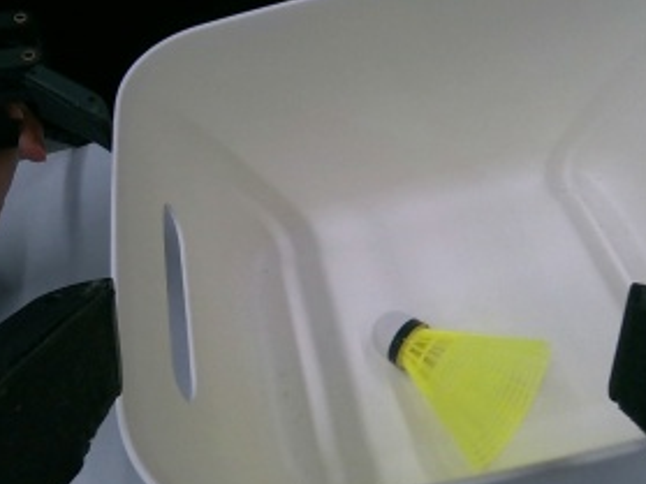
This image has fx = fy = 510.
farthest of point x=633, y=86 and point x=15, y=114: point x=633, y=86
distant one of point x=153, y=316, the yellow shuttlecock @ x=466, y=374: the yellow shuttlecock @ x=466, y=374
sensor-to-point x=538, y=478 distance: 24.1 cm
point x=621, y=230 camera distance: 29.5 cm
point x=144, y=336 depth (from camera): 14.9 cm
point x=429, y=452 distance to camera: 24.8 cm
est. distance the yellow shuttlecock @ x=466, y=374 to point x=144, y=336: 17.2 cm
d(point x=621, y=230, point x=429, y=452): 17.1 cm
